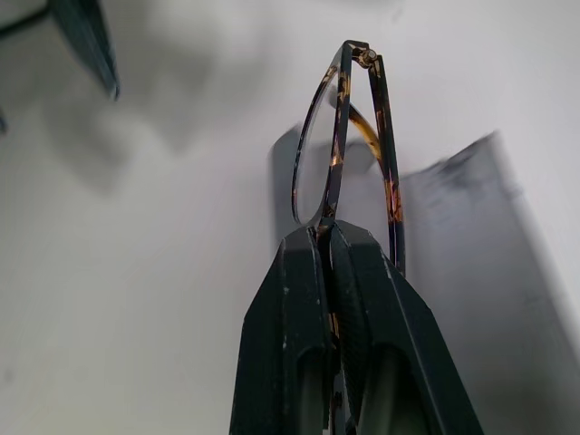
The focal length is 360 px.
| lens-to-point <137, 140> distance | 19.5 centimetres |
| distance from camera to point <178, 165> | 19.2 centimetres |
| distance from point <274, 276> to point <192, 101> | 16.9 centimetres |
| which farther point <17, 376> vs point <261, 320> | point <17, 376> |
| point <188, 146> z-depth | 19.8 centimetres |
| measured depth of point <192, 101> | 21.2 centimetres |
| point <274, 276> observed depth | 7.2 centimetres |
